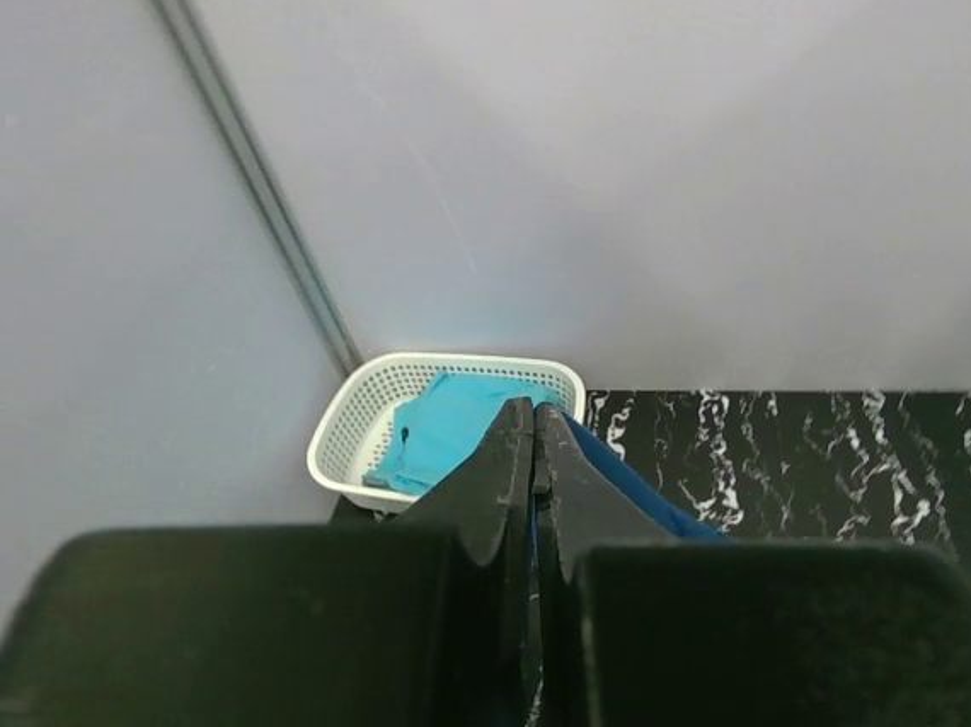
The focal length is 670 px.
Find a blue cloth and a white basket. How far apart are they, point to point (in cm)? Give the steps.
Blue cloth: at (445, 421), depth ≈ 91.2 cm
White basket: at (350, 441), depth ≈ 94.1 cm
Offset across the image ≈ 14.4 cm
Depth offset = 94.1 − 91.2 = 2.9 cm
Total distance = √(offset across the image² + depth offset²) = √(14.4² + 2.9²) = 14.7 cm
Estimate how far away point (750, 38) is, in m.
0.616
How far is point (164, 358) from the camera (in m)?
0.672
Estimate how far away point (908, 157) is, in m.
0.672
